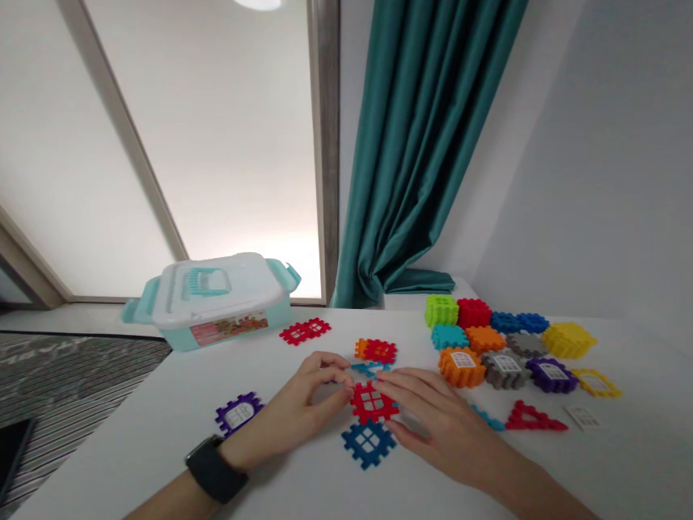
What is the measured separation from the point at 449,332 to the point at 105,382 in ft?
2.492

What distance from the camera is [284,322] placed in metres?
0.515

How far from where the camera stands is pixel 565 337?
16.78 inches

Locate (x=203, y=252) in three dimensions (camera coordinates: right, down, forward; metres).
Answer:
(-0.872, -0.061, 1.570)

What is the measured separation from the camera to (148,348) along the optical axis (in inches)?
27.07

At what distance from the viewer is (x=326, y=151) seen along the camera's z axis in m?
0.888

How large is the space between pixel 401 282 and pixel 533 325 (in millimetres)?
623

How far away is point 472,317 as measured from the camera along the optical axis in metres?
0.477

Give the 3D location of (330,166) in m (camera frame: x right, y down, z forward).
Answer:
(-0.060, -0.463, 0.917)

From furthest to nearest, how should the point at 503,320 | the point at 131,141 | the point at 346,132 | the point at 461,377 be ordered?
the point at 131,141
the point at 346,132
the point at 503,320
the point at 461,377

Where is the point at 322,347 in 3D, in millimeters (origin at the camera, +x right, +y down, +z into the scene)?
(-43, 208, 467)

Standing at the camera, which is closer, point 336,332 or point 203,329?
point 203,329

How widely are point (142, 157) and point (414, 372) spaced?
134.1cm

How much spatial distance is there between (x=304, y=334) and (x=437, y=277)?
32.85 inches

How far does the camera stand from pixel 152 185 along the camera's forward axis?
1087 millimetres

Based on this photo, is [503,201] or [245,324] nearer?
[245,324]

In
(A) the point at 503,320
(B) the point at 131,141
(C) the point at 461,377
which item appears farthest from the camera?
(B) the point at 131,141

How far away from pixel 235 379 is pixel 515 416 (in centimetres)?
40.0

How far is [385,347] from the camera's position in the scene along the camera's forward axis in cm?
45.8

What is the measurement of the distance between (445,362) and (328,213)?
83.4 centimetres

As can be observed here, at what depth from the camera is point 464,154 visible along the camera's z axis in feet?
2.422

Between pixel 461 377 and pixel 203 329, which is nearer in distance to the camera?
pixel 461 377

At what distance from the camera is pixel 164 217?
1.197 m
